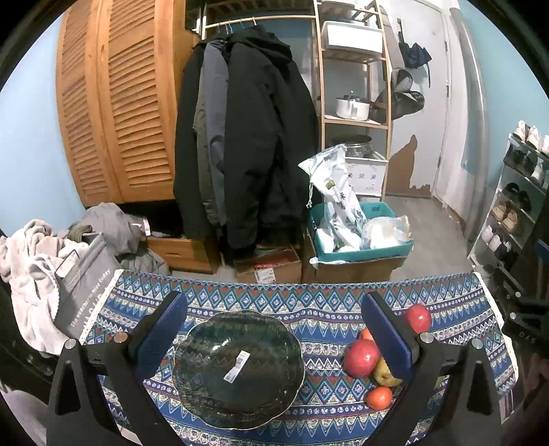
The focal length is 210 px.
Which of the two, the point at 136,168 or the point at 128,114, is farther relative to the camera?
the point at 136,168

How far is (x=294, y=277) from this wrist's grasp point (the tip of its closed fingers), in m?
0.747

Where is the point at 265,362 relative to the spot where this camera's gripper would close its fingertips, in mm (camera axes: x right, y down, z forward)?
(-15, 215, 216)

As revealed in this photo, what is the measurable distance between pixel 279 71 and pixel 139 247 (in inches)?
38.13

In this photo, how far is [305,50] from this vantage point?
2.462ft

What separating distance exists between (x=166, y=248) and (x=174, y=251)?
4.5 cm

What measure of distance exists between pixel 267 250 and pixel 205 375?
0.658m

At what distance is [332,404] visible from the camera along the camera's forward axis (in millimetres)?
257

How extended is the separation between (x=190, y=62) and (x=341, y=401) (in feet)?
3.136

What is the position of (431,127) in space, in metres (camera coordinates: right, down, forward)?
(1.343, -0.879, 1.241)

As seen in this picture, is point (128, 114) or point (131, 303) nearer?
point (131, 303)

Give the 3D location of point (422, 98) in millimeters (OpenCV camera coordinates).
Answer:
(627, -557, 586)

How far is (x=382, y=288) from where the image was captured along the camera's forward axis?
0.447 meters

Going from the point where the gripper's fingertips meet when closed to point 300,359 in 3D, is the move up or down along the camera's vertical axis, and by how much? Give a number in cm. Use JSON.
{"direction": "down", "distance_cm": 17.7}

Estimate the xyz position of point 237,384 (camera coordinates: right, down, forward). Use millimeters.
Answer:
(-66, 283, 309)

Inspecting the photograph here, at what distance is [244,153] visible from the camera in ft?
1.812

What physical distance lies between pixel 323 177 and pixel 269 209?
240 mm

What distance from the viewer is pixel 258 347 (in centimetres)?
37.2

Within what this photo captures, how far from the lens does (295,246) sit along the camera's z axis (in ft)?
3.162

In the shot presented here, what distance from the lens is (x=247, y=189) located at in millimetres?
597

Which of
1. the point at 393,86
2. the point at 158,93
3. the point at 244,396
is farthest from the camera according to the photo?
the point at 393,86

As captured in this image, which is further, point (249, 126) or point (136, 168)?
point (136, 168)

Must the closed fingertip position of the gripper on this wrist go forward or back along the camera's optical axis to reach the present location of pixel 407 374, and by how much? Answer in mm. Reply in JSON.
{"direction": "back", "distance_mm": 77}

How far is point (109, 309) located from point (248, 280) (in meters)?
0.536

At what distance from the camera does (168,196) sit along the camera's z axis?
759 millimetres

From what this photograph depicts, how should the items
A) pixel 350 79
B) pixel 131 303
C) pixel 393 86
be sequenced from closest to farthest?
1. pixel 131 303
2. pixel 393 86
3. pixel 350 79

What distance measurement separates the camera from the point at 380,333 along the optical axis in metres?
0.081
